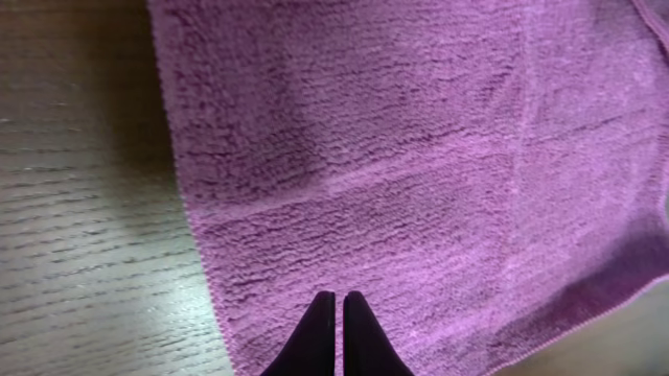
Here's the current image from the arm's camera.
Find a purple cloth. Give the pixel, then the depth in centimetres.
[418, 158], 14 cm

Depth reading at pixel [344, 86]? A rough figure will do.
about 12 cm

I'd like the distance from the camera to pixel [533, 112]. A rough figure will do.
about 16 cm

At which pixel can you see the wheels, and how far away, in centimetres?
not visible

